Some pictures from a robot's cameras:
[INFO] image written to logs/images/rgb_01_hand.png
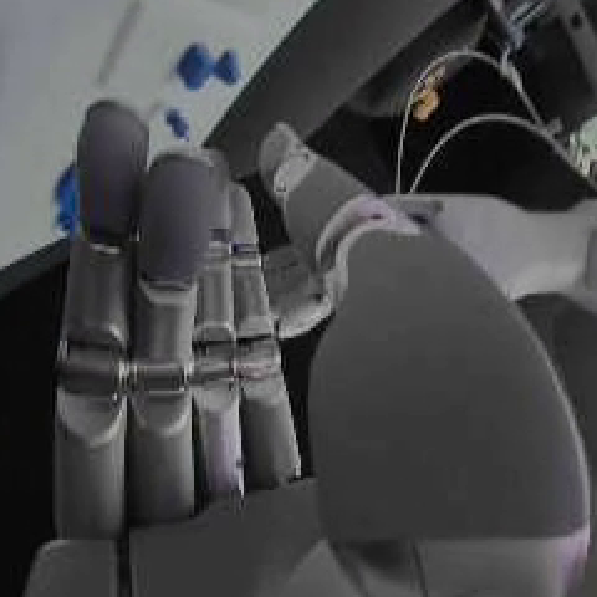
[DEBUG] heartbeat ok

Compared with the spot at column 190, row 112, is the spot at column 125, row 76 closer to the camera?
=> yes
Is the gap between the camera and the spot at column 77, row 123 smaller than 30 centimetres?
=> yes
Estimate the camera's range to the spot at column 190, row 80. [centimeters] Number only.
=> 19.7
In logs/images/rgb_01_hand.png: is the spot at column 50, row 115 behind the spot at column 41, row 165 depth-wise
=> no
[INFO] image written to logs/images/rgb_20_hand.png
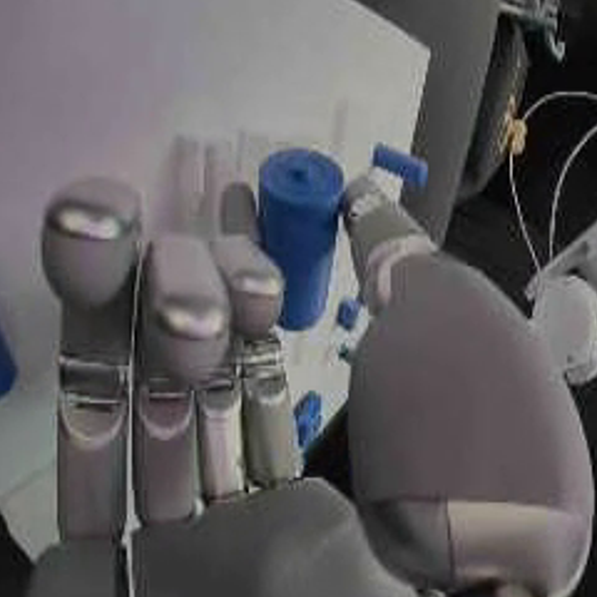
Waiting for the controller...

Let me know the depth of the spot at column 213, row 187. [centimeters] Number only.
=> 14.8
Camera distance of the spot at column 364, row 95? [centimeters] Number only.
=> 22.0
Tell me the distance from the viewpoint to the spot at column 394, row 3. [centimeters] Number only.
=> 21.4
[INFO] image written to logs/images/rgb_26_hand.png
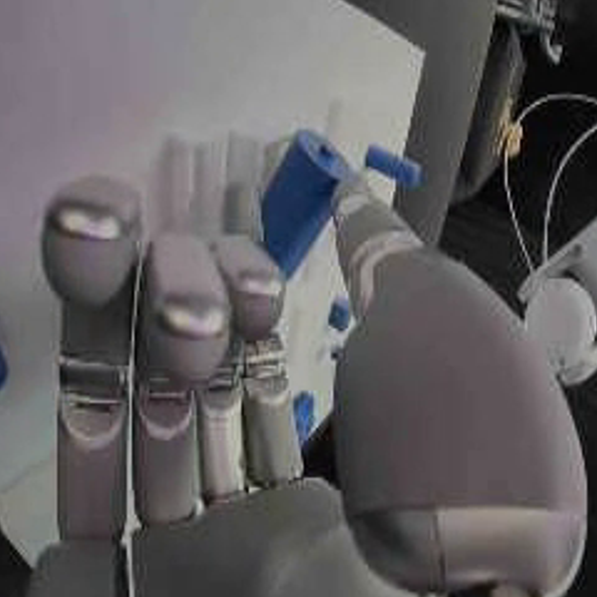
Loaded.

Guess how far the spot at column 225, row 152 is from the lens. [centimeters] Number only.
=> 15.1
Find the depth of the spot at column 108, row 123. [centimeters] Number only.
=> 10.2
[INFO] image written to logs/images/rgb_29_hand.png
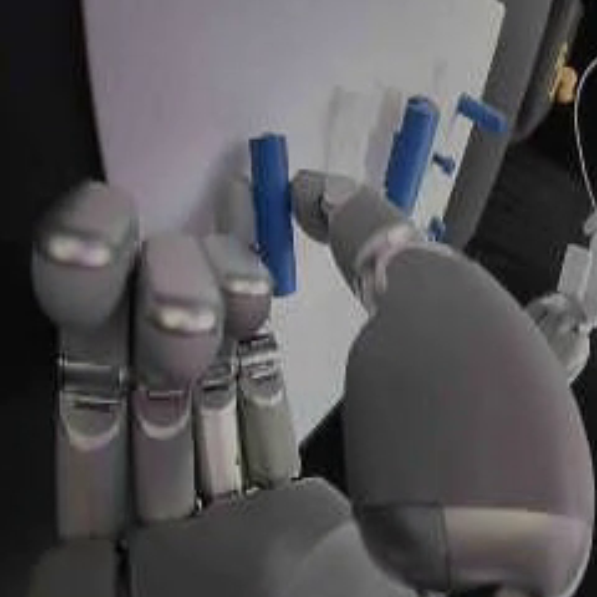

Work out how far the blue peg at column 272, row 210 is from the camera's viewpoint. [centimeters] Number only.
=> 13.5
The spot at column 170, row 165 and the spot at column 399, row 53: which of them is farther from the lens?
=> spot at column 399, row 53
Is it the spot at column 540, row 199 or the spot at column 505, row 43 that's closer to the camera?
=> spot at column 505, row 43
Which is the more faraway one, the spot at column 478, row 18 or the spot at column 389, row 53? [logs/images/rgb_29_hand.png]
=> spot at column 478, row 18
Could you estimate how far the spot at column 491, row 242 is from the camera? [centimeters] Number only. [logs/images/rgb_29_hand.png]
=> 138.5
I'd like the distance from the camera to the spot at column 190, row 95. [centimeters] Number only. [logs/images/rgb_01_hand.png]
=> 25.6
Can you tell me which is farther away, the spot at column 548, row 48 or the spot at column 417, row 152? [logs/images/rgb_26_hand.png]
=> spot at column 548, row 48
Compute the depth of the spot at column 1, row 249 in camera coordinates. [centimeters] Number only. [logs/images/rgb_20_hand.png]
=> 8.3
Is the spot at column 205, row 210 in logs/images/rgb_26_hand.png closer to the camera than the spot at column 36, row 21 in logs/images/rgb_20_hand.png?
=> no
